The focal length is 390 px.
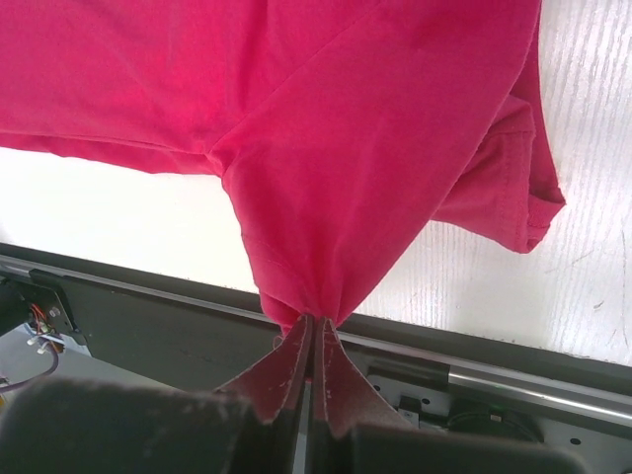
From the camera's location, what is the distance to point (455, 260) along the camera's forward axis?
0.26 meters

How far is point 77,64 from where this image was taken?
27.9 cm

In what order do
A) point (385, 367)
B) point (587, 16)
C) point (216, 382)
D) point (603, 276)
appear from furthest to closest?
point (216, 382) > point (385, 367) > point (603, 276) > point (587, 16)

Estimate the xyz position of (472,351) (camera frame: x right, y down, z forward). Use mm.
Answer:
(118, 83, 292)

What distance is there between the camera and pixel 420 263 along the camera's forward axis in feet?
0.90

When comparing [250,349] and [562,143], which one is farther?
[250,349]

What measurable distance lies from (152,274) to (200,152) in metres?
0.19

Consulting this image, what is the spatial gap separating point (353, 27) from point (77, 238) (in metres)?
0.38

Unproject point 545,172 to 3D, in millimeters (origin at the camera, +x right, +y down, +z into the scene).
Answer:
(118, -36, 198)

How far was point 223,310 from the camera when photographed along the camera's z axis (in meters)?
0.39

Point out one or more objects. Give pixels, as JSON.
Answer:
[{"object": "cloth", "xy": [365, 178]}]

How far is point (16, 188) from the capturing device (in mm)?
408

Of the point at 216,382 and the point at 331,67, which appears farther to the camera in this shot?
the point at 216,382

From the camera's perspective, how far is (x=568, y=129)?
0.20 meters

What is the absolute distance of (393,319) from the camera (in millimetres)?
312

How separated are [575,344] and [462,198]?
0.15 meters

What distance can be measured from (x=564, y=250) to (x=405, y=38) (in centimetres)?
15.8

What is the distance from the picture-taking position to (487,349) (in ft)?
0.94
